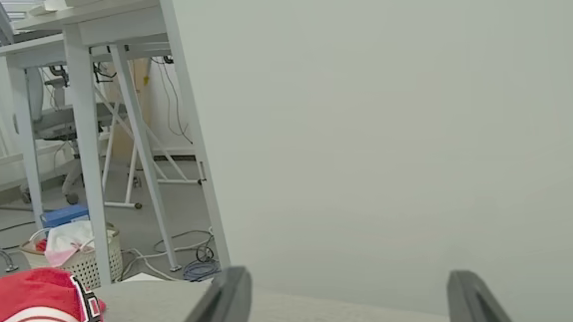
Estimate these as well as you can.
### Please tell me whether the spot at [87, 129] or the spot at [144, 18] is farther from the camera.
spot at [87, 129]

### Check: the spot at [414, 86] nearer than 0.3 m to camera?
No.

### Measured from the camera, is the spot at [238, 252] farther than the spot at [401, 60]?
Yes.

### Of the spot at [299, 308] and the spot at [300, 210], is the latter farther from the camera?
Yes.

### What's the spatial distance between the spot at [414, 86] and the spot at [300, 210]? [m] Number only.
0.279

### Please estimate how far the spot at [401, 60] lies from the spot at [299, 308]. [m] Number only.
0.344

